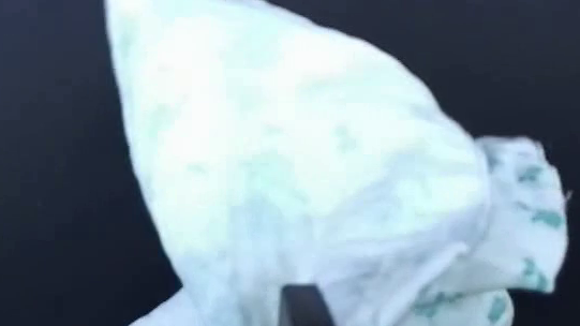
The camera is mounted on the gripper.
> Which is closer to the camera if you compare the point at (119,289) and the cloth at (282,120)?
The cloth at (282,120)
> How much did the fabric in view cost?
I can't tell from the photo.
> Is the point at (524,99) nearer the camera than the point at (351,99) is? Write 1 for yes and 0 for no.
0
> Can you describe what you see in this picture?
A crumpled white cloth with green patches is seen against a dark background, with a small dark tip at the bottom edge.
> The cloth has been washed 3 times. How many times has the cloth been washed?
The cloth has been washed 3 times.
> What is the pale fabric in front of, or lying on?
The pale fabric is against a plain, dark surface.
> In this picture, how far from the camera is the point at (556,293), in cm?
39.3 centimeters
